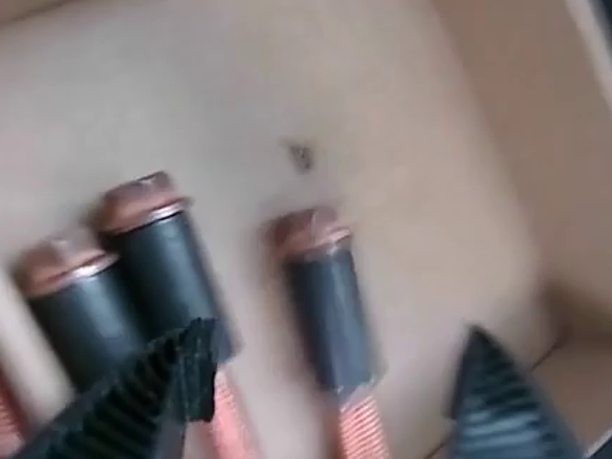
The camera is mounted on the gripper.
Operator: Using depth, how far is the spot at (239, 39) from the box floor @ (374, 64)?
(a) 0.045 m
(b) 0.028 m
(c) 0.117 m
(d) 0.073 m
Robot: a
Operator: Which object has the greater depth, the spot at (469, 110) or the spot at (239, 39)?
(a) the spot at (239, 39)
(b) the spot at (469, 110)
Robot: b
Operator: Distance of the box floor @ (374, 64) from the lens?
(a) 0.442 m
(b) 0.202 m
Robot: b
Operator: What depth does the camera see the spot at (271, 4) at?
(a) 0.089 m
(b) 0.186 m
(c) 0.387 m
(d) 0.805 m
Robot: b
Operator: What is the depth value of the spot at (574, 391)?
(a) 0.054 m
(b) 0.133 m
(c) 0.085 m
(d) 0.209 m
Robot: d
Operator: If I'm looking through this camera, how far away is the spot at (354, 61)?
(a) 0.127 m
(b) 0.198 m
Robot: b
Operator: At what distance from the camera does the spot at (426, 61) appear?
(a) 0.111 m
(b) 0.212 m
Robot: b
